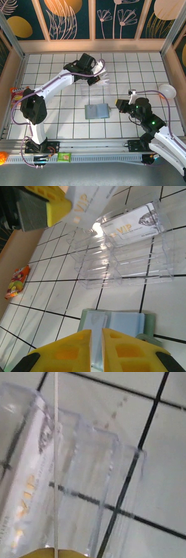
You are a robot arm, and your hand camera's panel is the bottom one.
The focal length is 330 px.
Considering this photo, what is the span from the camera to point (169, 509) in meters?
0.27

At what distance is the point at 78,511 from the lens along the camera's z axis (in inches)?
10.51

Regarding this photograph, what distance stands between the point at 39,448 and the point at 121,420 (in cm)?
10.8

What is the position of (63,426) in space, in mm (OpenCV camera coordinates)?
(-26, -33, 280)

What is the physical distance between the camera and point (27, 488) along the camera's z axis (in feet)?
0.62

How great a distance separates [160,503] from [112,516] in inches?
1.54

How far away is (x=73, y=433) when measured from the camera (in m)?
0.28

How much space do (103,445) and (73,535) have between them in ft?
0.26

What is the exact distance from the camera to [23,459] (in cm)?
17.9

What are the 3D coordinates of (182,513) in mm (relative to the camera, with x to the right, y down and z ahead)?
(68, 38, 268)

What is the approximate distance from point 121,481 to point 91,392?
0.08 metres

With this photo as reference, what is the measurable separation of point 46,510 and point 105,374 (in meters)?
0.13

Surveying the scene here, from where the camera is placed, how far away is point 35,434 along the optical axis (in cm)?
18.5

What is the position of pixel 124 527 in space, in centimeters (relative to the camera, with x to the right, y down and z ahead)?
(2.4, 4.9, 26.5)

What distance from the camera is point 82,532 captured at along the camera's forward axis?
0.866 feet

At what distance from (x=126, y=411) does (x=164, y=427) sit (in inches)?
1.34

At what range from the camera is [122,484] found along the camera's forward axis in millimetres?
272

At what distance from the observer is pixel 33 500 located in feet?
0.67
